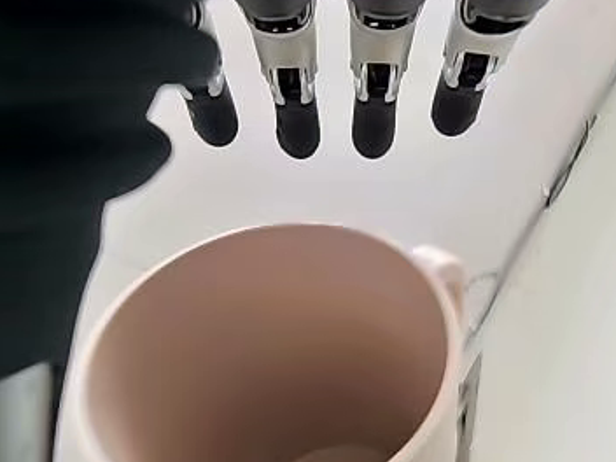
[request] Tell me the depth offset from the point at (111,142) to the point at (562,186).
[reply] 22.1 inches.
[request] What distance is the point at (473,258) from the camera at?
[reply] 28.9 inches.
[request] Less than 3 inches from the camera: is that where the point at (25,30) is?
[reply] Yes.
[request] Range to the point at (422,168)?
[reply] 28.0 inches.
[request] If I'm looking through this camera, how far away is the point at (478,135)?
[reply] 26.2 inches.
